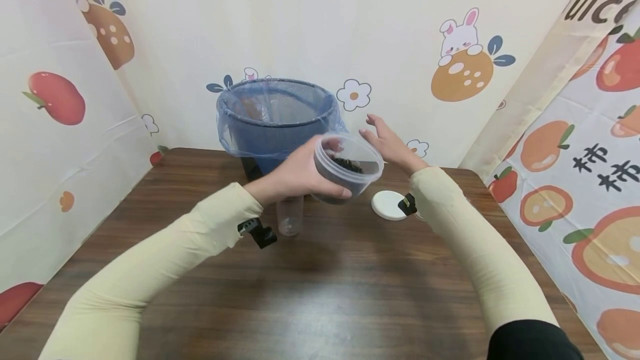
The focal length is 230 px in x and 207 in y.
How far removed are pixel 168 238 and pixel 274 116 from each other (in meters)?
0.43

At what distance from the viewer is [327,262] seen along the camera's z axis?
0.48m

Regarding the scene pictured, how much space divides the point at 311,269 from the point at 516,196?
57.4 cm

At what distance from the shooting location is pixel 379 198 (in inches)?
24.41

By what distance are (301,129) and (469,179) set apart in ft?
2.01

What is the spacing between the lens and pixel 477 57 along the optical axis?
0.52 meters

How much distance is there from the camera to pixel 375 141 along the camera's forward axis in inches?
16.34

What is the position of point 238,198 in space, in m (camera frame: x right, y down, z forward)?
(-0.097, 0.024, 0.275)

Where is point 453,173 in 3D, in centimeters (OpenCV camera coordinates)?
(44.2, -2.5, 76.8)

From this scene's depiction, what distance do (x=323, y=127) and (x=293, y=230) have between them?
0.27m

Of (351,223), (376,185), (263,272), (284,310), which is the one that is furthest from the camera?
(376,185)

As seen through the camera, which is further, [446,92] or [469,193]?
[469,193]

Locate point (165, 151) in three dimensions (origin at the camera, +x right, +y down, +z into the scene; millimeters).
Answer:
(-472, -97, 712)

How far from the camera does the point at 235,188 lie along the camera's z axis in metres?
0.28

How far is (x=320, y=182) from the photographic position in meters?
0.29

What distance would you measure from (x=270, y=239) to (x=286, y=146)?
213 millimetres

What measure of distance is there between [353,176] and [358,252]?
0.28 m

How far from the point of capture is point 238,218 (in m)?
0.28

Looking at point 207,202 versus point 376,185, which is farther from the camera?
point 376,185

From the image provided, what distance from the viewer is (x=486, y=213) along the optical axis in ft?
2.08

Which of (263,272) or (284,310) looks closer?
(284,310)

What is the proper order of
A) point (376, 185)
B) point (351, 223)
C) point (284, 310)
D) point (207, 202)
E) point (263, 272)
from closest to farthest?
point (207, 202)
point (284, 310)
point (263, 272)
point (351, 223)
point (376, 185)

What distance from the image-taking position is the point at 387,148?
40.4cm
